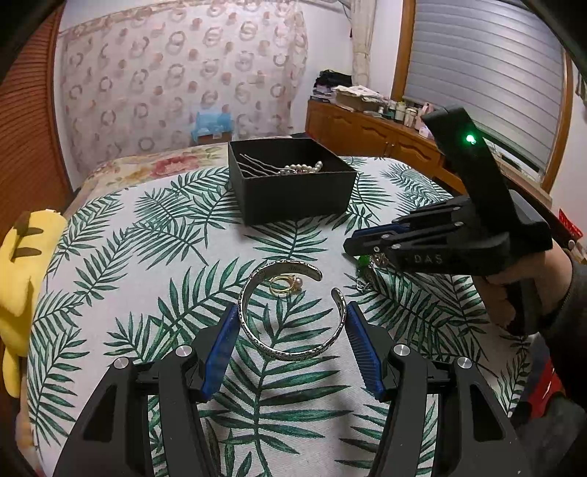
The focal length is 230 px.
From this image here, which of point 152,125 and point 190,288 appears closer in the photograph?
point 190,288

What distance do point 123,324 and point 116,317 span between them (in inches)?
0.45

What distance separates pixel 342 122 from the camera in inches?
65.82

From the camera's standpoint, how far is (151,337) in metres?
0.134

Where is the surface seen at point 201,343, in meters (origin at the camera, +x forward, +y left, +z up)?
(0.082, 0.038, -0.039)

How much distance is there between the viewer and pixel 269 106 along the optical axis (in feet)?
6.014

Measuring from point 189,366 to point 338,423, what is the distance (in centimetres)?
10.0

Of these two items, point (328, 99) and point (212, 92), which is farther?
point (328, 99)

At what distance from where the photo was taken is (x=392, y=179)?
0.376m

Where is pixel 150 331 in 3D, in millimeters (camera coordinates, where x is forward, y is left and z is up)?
(137, 107, -62)

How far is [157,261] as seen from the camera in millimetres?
186

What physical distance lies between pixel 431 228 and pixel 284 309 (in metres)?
0.127

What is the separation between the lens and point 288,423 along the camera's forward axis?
0.106m

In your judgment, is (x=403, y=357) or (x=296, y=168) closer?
(x=403, y=357)

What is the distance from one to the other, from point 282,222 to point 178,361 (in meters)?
0.195

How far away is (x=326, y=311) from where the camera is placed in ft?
0.557

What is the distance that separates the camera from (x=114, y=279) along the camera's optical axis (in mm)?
164

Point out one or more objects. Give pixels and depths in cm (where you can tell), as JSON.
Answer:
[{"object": "silver bangle", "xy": [290, 315]}, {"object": "gold pearl ring", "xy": [288, 283]}, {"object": "leaf-print bench", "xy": [146, 257], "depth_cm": 18.8}]
